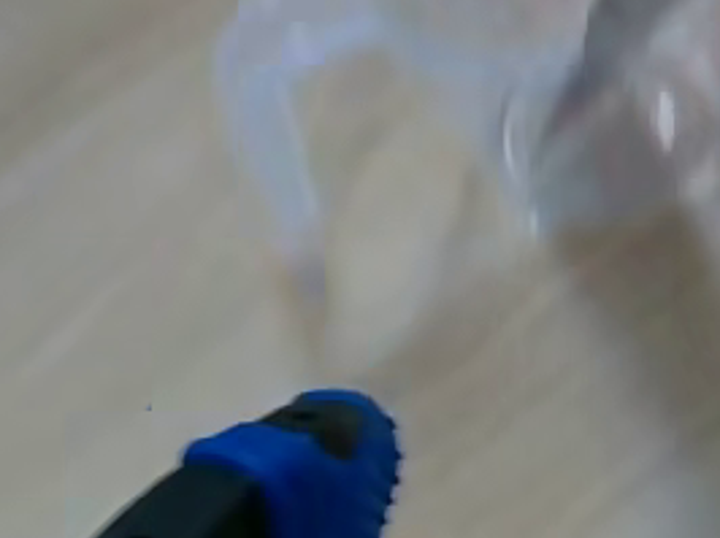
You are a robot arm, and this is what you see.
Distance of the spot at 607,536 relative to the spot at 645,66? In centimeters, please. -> 14.3 centimeters
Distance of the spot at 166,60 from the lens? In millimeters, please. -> 395 millimeters
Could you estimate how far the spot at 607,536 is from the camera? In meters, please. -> 0.252 meters
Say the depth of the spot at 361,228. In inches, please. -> 12.9 inches
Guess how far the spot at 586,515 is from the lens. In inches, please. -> 10.1 inches
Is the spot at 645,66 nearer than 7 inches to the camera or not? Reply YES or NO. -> NO
